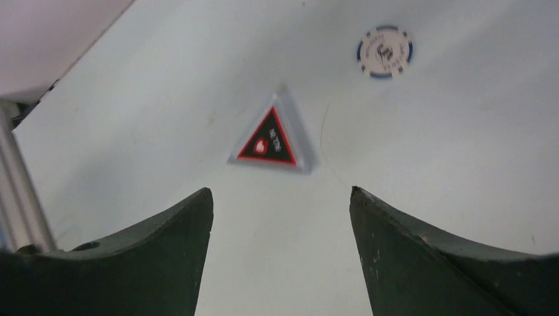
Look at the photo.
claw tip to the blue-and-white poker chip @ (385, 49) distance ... 14.2 cm
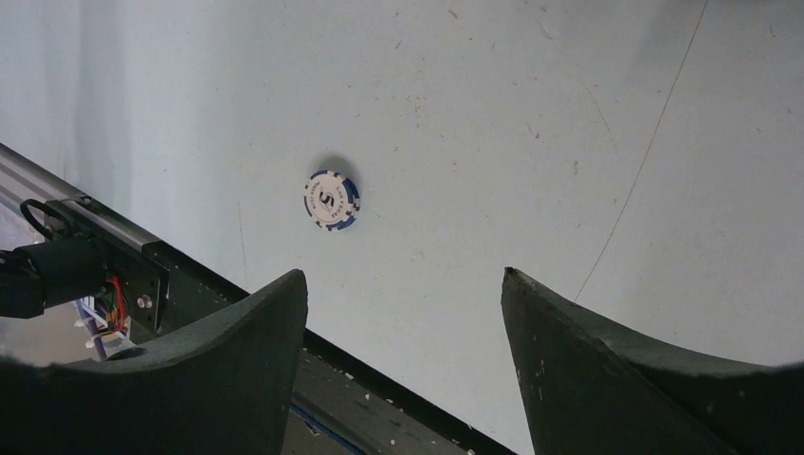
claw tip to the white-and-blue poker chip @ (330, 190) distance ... 14.8 cm
